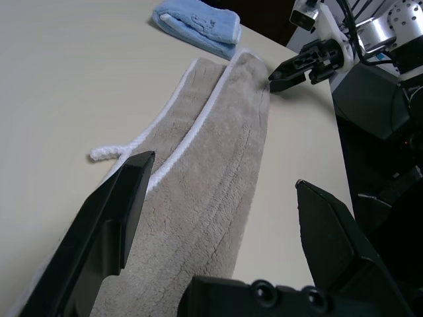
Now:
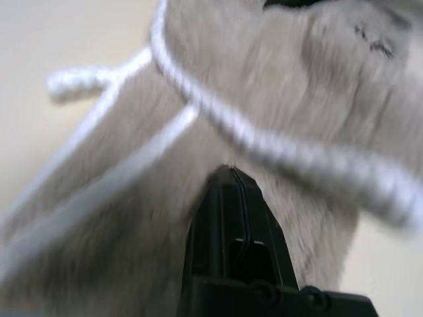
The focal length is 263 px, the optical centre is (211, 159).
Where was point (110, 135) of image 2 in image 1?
hidden
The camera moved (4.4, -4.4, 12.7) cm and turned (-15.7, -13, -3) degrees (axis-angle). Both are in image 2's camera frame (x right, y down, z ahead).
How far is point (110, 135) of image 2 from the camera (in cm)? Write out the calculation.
Match in image 1: hidden, so can't triangulate
Estimated depth ≈ 17.1 cm
